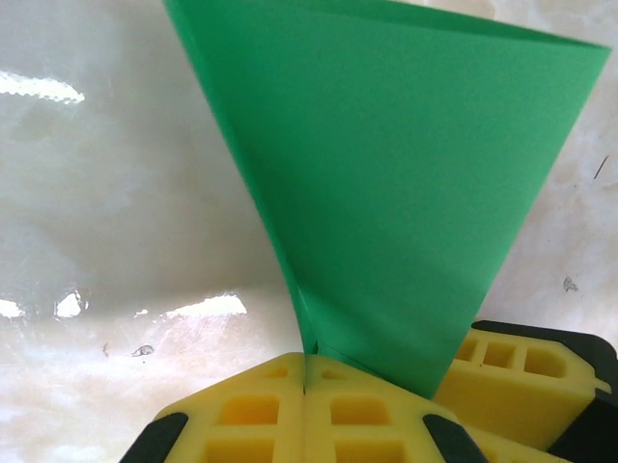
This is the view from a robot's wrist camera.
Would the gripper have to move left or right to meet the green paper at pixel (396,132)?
right
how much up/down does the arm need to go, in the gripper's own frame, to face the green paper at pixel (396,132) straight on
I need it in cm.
up by 5.9
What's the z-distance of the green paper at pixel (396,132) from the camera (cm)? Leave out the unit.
6.8
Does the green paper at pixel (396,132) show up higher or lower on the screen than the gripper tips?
higher
